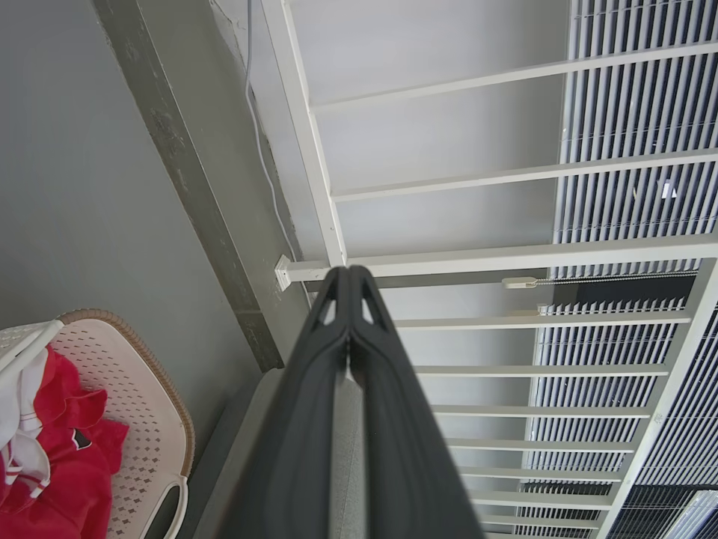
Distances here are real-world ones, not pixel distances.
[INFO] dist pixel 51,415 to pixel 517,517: 67.8 in
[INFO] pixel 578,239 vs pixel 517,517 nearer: pixel 578,239
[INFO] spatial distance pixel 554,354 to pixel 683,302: 13.0 in
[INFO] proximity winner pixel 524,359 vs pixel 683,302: pixel 683,302
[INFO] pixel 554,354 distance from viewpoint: 42.1 in
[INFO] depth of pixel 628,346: 40.0 in
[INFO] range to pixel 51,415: 14.9 in
